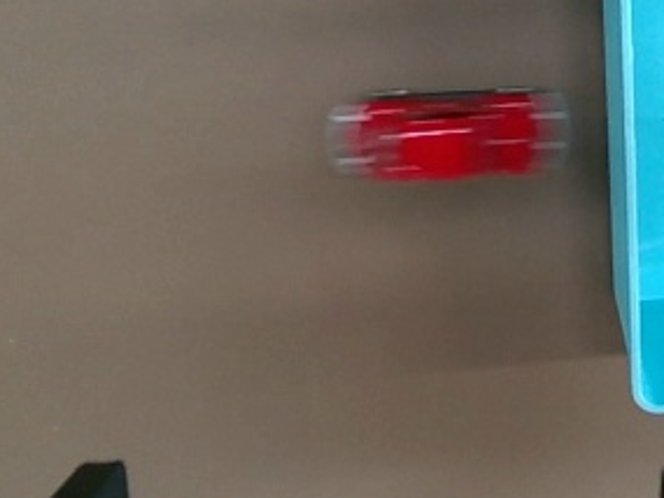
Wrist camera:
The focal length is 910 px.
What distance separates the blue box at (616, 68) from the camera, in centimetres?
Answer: 43.8 cm, roughly.
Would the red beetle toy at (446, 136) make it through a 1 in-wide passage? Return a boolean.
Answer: false
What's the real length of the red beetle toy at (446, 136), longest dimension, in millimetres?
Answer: Roughly 132 mm.
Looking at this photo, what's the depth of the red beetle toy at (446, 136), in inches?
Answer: That's 18.4 in.
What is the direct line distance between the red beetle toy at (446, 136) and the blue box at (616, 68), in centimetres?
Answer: Somewhere around 9.4 cm.
